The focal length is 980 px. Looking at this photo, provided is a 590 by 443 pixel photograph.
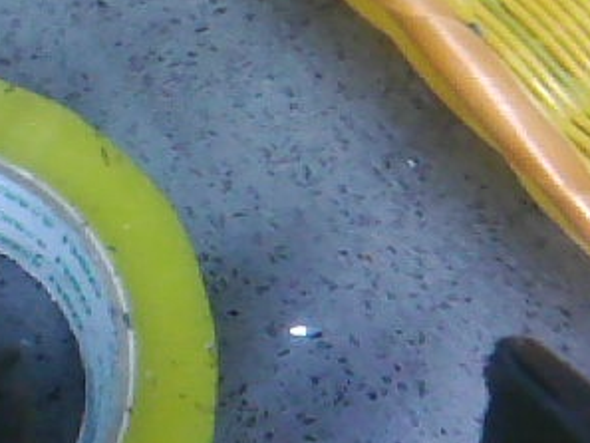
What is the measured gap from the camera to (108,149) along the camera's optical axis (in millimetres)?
185

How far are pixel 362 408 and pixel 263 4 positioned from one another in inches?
4.18

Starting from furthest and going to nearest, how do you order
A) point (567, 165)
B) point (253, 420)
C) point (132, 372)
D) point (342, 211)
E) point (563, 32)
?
1. point (563, 32)
2. point (342, 211)
3. point (253, 420)
4. point (567, 165)
5. point (132, 372)

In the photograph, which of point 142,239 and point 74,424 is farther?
point 74,424

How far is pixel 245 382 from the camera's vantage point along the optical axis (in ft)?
0.740

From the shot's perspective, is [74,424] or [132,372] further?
[74,424]

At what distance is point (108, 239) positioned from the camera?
7.09 inches

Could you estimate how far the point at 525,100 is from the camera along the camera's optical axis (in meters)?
0.196

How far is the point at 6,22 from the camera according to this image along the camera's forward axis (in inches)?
9.15

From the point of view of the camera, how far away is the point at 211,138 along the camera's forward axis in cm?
24.0

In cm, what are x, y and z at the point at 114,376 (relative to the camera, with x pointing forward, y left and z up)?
(17.7, 3.3, -2.8)

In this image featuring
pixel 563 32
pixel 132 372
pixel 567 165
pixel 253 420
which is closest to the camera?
pixel 132 372

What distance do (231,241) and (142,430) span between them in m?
0.071

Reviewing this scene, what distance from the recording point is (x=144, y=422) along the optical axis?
17.3 centimetres

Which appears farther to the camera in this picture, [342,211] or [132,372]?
[342,211]

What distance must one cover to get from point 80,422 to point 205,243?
0.050 metres

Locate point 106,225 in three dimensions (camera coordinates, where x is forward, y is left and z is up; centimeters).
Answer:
(18.1, 3.5, -0.1)

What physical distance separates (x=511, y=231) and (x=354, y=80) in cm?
5.7

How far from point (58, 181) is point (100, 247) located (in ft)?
0.048

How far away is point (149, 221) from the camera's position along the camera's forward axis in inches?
7.24

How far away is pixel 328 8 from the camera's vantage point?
0.857ft

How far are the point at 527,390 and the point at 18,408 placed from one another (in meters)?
0.053

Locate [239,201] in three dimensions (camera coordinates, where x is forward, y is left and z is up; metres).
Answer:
(0.238, 0.014, 0.005)
